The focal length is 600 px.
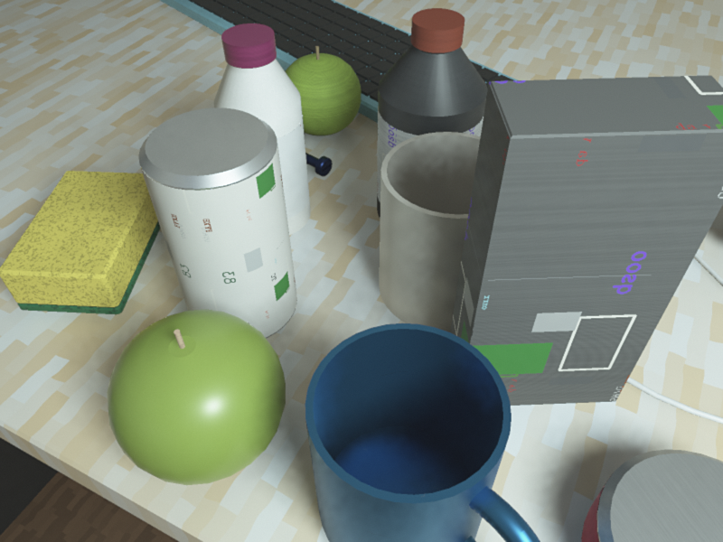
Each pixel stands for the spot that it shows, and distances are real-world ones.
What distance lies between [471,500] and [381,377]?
0.251 feet

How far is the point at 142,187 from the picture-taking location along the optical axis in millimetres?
404

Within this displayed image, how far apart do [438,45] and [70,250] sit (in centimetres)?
24.7

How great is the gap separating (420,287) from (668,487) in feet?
0.496

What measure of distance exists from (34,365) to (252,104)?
196 mm

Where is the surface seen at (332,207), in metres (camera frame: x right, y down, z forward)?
(-0.022, -0.047, 0.442)

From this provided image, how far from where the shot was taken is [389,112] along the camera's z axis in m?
0.361

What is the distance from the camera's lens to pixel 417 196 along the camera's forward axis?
1.229 ft

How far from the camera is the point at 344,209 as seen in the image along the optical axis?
44.0 cm

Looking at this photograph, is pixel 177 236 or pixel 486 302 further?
pixel 177 236

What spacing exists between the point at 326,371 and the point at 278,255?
3.81 inches

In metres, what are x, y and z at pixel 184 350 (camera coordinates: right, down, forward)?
(-0.076, 0.034, 0.258)

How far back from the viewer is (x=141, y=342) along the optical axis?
0.875 feet

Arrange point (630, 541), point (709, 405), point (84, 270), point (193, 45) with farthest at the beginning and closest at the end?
1. point (193, 45)
2. point (84, 270)
3. point (709, 405)
4. point (630, 541)

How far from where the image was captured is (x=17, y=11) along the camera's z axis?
69.4 cm

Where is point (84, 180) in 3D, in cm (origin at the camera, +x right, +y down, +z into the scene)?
(-18.9, -6.2, 41.0)

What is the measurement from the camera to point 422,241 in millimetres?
312

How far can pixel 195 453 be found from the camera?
250 millimetres

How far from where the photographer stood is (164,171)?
270 mm

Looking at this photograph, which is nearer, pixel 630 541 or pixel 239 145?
pixel 630 541

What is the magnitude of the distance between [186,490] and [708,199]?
0.262 metres

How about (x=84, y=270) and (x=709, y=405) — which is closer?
(x=709, y=405)

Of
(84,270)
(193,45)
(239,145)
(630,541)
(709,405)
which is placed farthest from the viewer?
(193,45)
